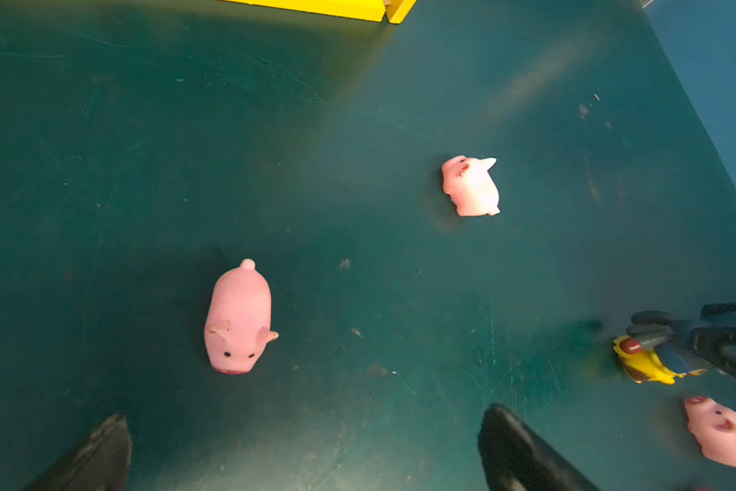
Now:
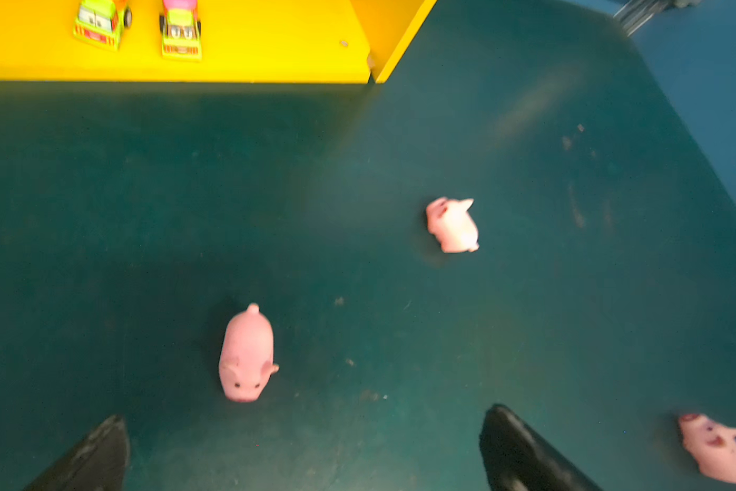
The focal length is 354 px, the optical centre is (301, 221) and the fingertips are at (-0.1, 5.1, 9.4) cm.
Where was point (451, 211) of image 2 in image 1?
[471, 170]
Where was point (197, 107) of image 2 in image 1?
[183, 25]
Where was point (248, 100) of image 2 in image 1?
[245, 25]
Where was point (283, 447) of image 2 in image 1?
[278, 427]
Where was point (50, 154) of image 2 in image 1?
out of view
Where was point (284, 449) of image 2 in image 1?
[280, 430]
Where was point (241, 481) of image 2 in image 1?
[228, 467]
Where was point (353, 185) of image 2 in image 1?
[363, 134]
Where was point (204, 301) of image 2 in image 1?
[187, 253]
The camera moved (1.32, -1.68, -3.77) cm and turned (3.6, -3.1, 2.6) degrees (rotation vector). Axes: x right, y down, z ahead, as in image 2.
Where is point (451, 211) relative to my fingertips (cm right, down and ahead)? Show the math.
In image 1: (471, 170)
Lens distortion: small
Corrected for the turn = (471, 170) rotated by (-3.6, 3.1, -2.6) degrees = (492, 183)
Shift in x = 492 - 451 = 41 px
Pixels from centre = 492 - 301 = 191 px
Depth = (focal length × move right - pixels from centre × move ahead) / shift = (354 × 1.32 - 191 × (-3.77)) / 41 = (467.28 - (-720.07)) / 41 = 1187.35 / 41 = 29.0 cm
Right of the camera = (x - centre x) × depth / focal length = (451 - 301) × 29.0 / 354 = 12.3 cm
Down from the camera = (y - centre y) × depth / focal length = (211 - 221) × 29.0 / 354 = -0.8 cm
From the fingertips = (right, down, depth) - fingertips = (12.3, -0.8, 29.0) - (-0.1, 5.1, 9.4) = (12.4, -5.9, 19.6) cm
If I closed now, would that point be between the fingertips? no
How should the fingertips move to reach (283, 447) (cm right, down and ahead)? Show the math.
In image 1: (278, 427)
Lens distortion: small
Corrected for the turn = (278, 427) rotated by (-3.6, 3.1, -2.6) degrees = (307, 458)
Shift in x = 307 - 283 = 24 px
Pixels from centre = 307 - 301 = 6 px
Depth = (focal length × move right - pixels from centre × move ahead) / shift = (354 × 1.32 - 6 × (-3.77)) / 24 = (467.28 - (-22.62)) / 24 = 489.9 / 24 = 20.4 cm
Right of the camera ≈ -1.0 cm
Down from the camera ≈ 12.0 cm
From the fingertips = (right, down, depth) - fingertips = (-1.0, 12.0, 20.4) - (-0.1, 5.1, 9.4) = (-0.9, 6.9, 11.0) cm
If I closed now, would that point be between the fingertips? no
